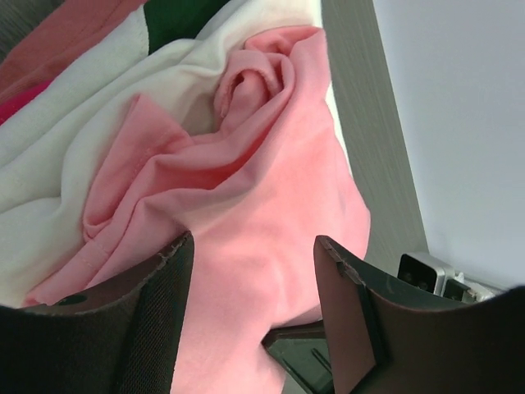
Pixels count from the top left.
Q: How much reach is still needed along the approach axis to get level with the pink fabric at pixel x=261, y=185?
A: I'd say 1.9 cm.
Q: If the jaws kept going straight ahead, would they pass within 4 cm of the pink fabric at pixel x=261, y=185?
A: yes
